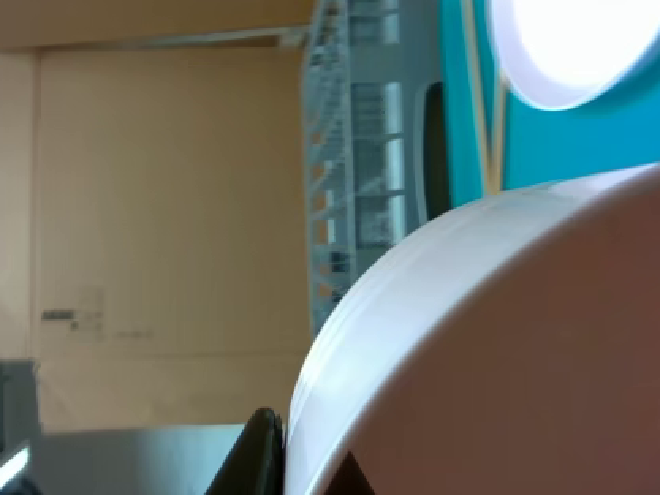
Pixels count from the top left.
How far from the spot at pixel (54, 98) is the spot at pixel (263, 195), in cm? Leave out the unit. Answer: 48.5
How far into the scene is the spot at pixel (428, 219), counting from the camera, in cm? Leave out the unit. Answer: 48.9
Ranking the spot at pixel (135, 329) and the spot at pixel (458, 37) by distance from the camera, which comes out farther? Answer: spot at pixel (135, 329)
From this vantage point, how far off is the spot at pixel (504, 472), in cm? Leave out the unit. Answer: 12.2
The spot at pixel (54, 98) farther than the spot at pixel (499, 21) by, in cm? Leave out the unit. Answer: 69.2
What distance is the spot at pixel (263, 195) from the camera at, in cm? Leave out the unit. Answer: 109.4
